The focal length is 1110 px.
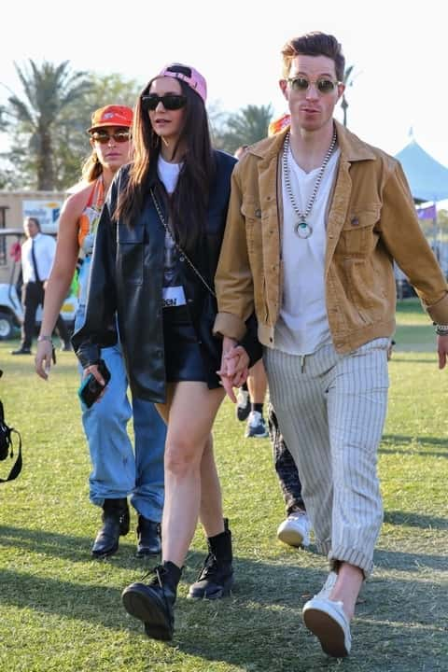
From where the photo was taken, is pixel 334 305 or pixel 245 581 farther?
pixel 245 581

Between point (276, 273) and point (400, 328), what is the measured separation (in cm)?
1980

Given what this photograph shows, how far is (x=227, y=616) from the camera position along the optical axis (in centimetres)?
429

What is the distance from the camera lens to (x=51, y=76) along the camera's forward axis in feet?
143

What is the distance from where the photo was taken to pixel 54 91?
144ft

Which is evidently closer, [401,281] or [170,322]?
[170,322]

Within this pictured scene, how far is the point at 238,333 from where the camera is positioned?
4.05 meters

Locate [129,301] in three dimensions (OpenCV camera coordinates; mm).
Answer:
(-365, -135, 4266)

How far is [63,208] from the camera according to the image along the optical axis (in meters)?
5.33

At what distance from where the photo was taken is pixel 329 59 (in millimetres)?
3838

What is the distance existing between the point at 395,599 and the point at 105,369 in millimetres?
1508

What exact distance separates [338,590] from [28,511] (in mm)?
3070

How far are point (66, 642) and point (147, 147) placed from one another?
1.90 metres

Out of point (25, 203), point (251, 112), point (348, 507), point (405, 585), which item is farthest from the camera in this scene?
point (251, 112)

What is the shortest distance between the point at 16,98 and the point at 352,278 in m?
42.0

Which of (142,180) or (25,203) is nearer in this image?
(142,180)

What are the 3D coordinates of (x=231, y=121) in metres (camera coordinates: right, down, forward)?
(0.31, -9.45, 48.84)

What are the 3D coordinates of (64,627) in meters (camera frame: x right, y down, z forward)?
(-0.61, 1.11, 4.21)

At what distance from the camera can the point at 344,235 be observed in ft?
12.3

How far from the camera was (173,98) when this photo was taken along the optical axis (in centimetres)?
422

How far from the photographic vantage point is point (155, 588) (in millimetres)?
3801

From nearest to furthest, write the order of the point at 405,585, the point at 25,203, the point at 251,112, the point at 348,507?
1. the point at 348,507
2. the point at 405,585
3. the point at 25,203
4. the point at 251,112

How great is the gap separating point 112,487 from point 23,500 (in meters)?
1.45
